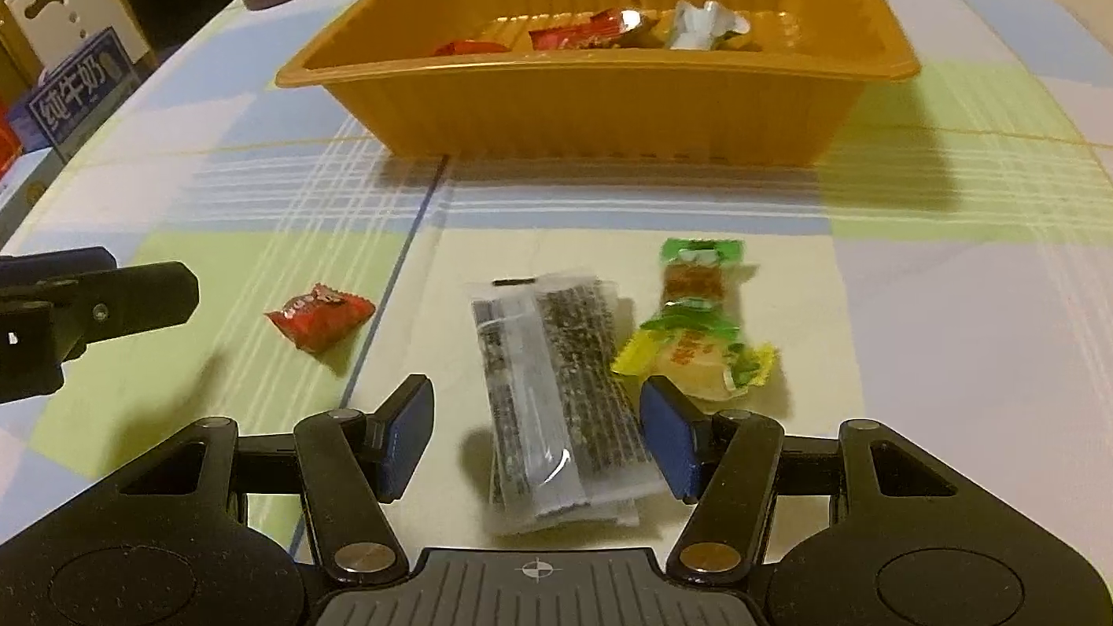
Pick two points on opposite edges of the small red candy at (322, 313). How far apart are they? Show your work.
Physical size ≈ 2.3 cm
Edges: (307, 292), (342, 341)
Size in pixels = √((342 - 307)² + (341 - 292)²) = 60 px
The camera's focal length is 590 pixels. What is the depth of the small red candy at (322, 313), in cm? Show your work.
Distance = focal length × physical size / size in pixels = 590 × 2.3 / 60 = 22.6 cm
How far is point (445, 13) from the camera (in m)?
0.361
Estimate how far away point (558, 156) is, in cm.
26.7
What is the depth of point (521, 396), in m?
0.139
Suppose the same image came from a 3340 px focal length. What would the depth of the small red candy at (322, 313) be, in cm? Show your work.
Distance = focal length × physical size / size in pixels = 3340 × 2.3 / 60 = 128.0 cm
